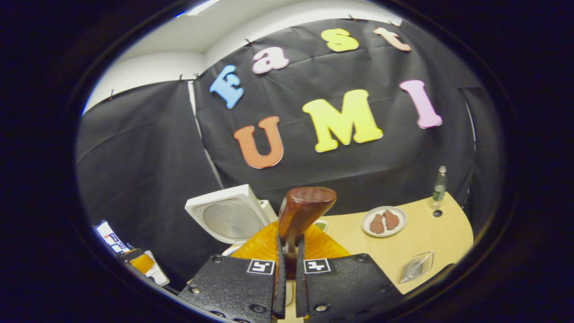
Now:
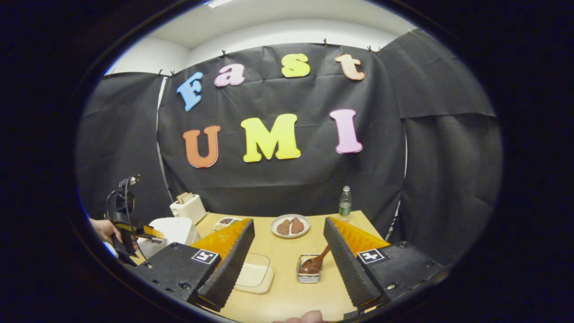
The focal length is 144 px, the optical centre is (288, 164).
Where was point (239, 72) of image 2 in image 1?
[279, 54]
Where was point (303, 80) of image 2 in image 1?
[356, 54]
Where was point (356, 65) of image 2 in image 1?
[396, 37]
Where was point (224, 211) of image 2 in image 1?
hidden
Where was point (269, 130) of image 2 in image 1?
[339, 110]
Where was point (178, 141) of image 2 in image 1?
[230, 142]
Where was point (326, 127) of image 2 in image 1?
[401, 100]
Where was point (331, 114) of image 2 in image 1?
[401, 86]
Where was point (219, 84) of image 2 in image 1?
[259, 71]
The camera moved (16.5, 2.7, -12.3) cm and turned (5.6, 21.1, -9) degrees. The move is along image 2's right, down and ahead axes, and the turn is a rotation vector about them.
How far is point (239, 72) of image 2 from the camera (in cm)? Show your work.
Same point in image 1: (279, 54)
Lens distortion: too large to triangulate
Depth by eye ≈ 80.6 cm
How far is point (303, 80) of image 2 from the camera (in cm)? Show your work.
Same point in image 1: (356, 54)
Lens distortion: too large to triangulate
Depth by eye ≈ 81.5 cm
